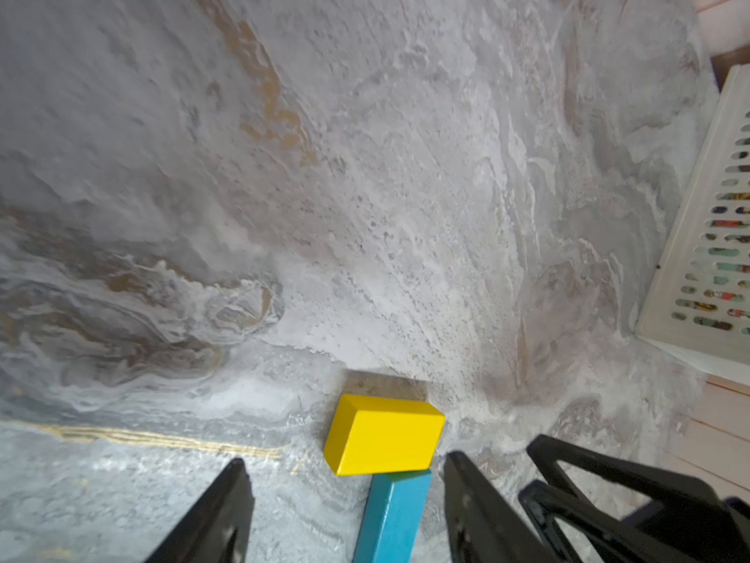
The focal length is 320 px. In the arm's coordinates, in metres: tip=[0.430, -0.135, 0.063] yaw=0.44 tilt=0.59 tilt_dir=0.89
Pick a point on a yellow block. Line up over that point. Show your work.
Yellow block: at (385, 432)
Where the gripper would land: (290, 392)
Error right in the picture ≈ 0.039 m
Error up in the picture ≈ -0.024 m
Picture right, in the arm's axes = (cos(yaw), sin(yaw)) = (cos(0.44), sin(0.44)) = (0.905, 0.426)
Picture up, in the arm's axes = (-sin(yaw), cos(yaw)) = (-0.426, 0.905)
Move = error right × picture right + error up × picture up = 0.039 × (0.905, 0.426) + (-0.024) × (-0.426, 0.905) = (0.046, -0.005) m
New position = tip + move = (0.430, -0.135) + (0.046, -0.005) = (0.476, -0.140) m
Length of the move = √(0.046² + (-0.005)²) = 0.046 m
Lined up to begin with (within 0.02 m)? 0.046 ≥ 0.02, so no
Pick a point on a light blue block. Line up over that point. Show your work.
Light blue block: at (398, 493)
Where the gripper would land: (290, 392)
Error right in the picture ≈ 0.050 m
Error up in the picture ≈ -0.062 m
Picture right, in the arm's axes = (cos(yaw), sin(yaw)) = (cos(0.44), sin(0.44)) = (0.905, 0.426)
Picture up, in the arm's axes = (-sin(yaw), cos(yaw)) = (-0.426, 0.905)
Move = error right × picture right + error up × picture up = 0.050 × (0.905, 0.426) + (-0.062) × (-0.426, 0.905) = (0.072, -0.035) m
New position = tip + move = (0.430, -0.135) + (0.072, -0.035) = (0.502, -0.170) m
Length of the move = √(0.072² + (-0.035)²) = 0.080 m
Lined up to begin with (within 0.02 m)? 0.080 ≥ 0.02, so no
